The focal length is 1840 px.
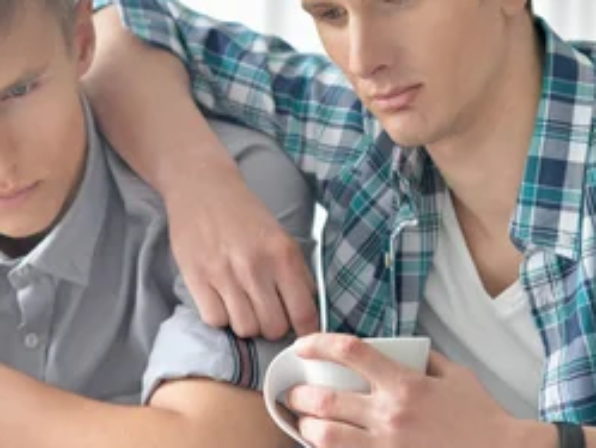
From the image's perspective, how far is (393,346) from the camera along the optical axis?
3.95ft

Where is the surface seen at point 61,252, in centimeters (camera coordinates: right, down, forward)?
(-22, 3, 173)

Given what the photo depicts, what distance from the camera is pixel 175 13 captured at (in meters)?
1.90

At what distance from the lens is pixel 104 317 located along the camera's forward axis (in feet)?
5.83

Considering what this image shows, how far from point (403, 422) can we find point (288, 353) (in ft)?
0.37

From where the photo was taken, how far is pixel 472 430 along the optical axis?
1.37m

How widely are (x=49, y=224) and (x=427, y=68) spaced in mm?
390

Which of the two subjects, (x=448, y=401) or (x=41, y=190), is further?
(x=41, y=190)

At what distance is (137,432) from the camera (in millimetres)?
1571

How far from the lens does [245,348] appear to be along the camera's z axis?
162 centimetres

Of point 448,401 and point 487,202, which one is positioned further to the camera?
point 487,202

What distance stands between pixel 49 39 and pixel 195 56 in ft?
0.81

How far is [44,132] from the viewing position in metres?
1.63

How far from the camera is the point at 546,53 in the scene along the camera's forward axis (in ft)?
5.63

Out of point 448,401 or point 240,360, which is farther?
point 240,360

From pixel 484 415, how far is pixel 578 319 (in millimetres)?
285

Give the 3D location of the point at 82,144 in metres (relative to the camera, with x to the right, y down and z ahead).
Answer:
(-0.20, -0.07, 1.73)

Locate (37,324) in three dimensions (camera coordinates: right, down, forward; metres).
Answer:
(-0.25, 0.10, 1.77)

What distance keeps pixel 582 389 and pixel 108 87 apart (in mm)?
551

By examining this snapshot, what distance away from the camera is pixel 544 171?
1666 millimetres

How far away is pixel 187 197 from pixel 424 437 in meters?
0.43
